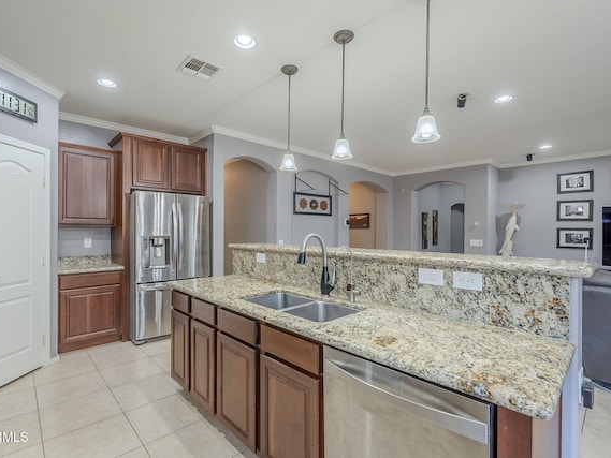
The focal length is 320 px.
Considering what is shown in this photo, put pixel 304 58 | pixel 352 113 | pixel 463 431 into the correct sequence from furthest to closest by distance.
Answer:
pixel 352 113
pixel 304 58
pixel 463 431

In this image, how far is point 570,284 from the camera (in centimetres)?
135

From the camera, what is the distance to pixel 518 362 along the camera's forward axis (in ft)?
3.74

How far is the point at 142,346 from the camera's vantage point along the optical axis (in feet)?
11.8

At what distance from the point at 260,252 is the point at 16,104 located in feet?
8.06

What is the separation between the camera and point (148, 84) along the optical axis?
2.98 metres

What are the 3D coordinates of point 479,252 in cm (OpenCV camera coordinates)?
(343, 47, 639)

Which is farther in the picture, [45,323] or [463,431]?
[45,323]

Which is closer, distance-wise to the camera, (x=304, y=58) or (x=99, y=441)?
(x=99, y=441)

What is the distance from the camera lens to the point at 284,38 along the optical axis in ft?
7.53

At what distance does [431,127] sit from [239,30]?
4.84ft

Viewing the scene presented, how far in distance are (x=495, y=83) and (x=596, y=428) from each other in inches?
112

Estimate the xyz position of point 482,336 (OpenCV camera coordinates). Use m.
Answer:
(0.76, 0.46, 1.39)

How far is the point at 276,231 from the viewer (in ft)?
16.2

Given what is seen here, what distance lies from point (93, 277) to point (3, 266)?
96 cm

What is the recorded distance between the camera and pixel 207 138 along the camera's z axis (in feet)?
14.2

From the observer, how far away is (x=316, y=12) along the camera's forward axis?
2.04 m

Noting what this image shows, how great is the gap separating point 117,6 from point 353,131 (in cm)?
310

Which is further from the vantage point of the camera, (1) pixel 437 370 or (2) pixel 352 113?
(2) pixel 352 113

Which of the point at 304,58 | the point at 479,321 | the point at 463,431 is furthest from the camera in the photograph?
the point at 304,58

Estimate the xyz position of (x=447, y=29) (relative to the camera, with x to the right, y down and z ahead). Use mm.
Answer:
(975, -1379, 2225)

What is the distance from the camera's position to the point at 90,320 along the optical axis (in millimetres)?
3485

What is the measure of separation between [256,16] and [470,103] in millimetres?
2533
